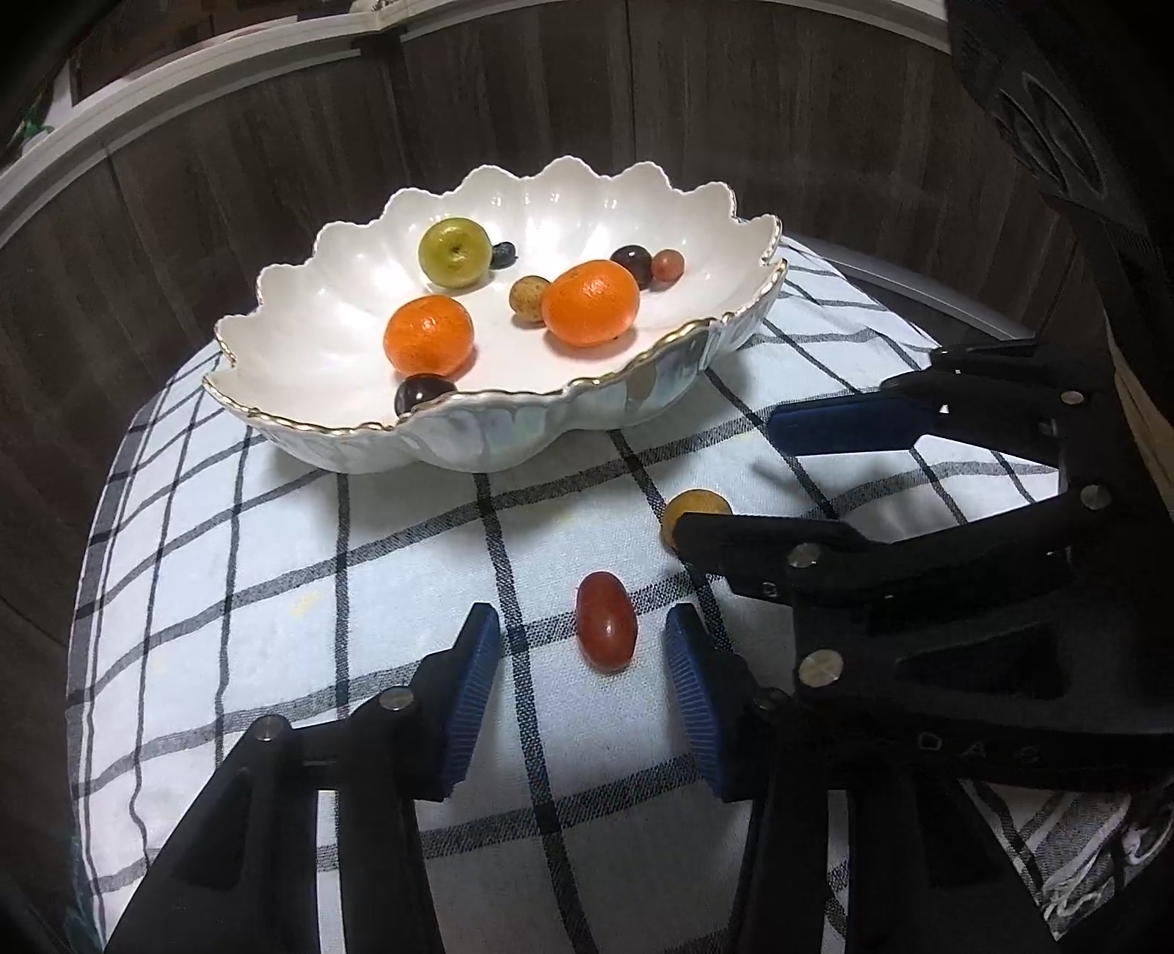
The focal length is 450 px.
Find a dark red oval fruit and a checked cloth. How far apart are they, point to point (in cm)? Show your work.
Dark red oval fruit: at (605, 617), depth ≈ 12.2 cm
Checked cloth: at (246, 581), depth ≈ 15.1 cm
Difference in the image plane ≈ 14.9 cm
Depth difference = 15.1 − 12.2 = 2.9 cm
Distance = √(difference in the image plane² + depth difference²) = √(14.9² + 2.9²) = 15.2 cm
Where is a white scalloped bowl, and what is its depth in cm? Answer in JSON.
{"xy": [307, 376], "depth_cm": 20.1}
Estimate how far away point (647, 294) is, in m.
0.24
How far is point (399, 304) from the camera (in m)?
0.26
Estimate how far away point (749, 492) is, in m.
0.16
